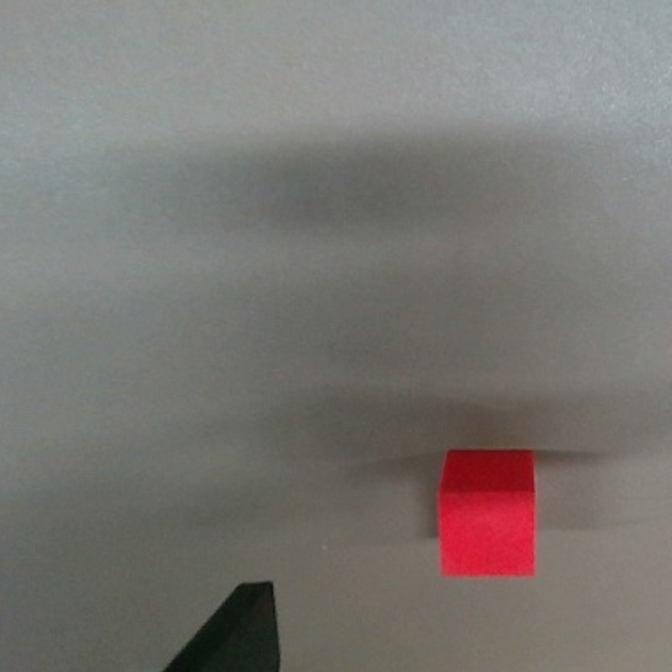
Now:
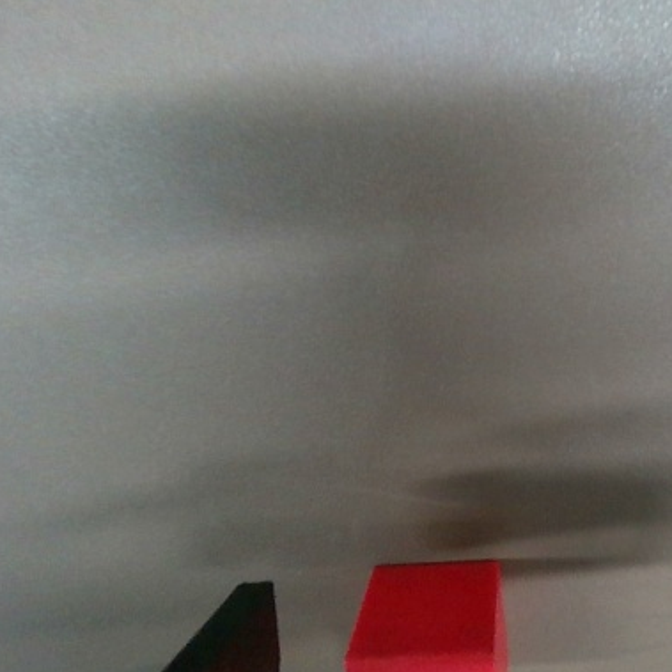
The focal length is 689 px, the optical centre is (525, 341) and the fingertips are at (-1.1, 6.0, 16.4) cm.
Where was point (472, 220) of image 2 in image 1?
[509, 224]
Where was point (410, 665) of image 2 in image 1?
[479, 501]
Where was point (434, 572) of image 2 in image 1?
[488, 456]
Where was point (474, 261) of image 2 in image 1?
[514, 251]
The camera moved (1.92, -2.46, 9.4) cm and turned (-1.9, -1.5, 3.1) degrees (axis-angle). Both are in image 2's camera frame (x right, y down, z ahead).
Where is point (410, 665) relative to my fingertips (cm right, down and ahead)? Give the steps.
In image 1: (479, 501)
Lens distortion: small
Without the rotation = (479, 501) rotated by (1.9, 1.5, -3.1) degrees = (505, 479)
Parallax in y = 479 - 665 = -186 px
Pixels from centre = 479 - 341 = 138 px
Depth = (focal length · move down - pixels from centre · move ahead) / parallax = (689 · (-2.46) - 138 · 9.4) / (-186) = (-1694.94 - 1297.2) / (-186) = -2992.14 / (-186) = 16.1 cm
Right of the camera = (x - centre x) · depth / focal length = (410 - 525) · 16.1 / 689 = -2.7 cm
Down from the camera = (y - centre y) · depth / focal length = (665 - 341) · 16.1 / 689 = 7.6 cm
Offset = (right, down, depth) - fingertips = (-2.7, 7.6, 16.1) - (-1.1, 6.0, 16.4) = (-1.6, 1.6, -0.3) cm
Would the fingertips close on that exact spot? maybe
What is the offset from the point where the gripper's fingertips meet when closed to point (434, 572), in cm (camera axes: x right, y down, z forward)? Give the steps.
In image 1: (488, 456)
Lens distortion: small
Without the rotation = (488, 456) rotated by (1.9, 1.5, -3.1) degrees = (512, 434)
Parallax in y = 434 - 572 = -138 px
Pixels from centre = 434 - 341 = 93 px
Depth = (focal length · move down - pixels from centre · move ahead) / parallax = (689 · (-2.46) - 93 · 9.4) / (-138) = (-1694.94 - 874.2) / (-138) = -2569.14 / (-138) = 18.6 cm
Right of the camera = (x - centre x) · depth / focal length = (434 - 525) · 18.6 / 689 = -2.5 cm
Down from the camera = (y - centre y) · depth / focal length = (572 - 341) · 18.6 / 689 = 6.2 cm
Offset = (right, down, depth) - fingertips = (-2.5, 6.2, 18.6) - (-1.1, 6.0, 16.4) = (-1.4, 0.2, 2.2) cm
Would the fingertips close on that exact spot? no
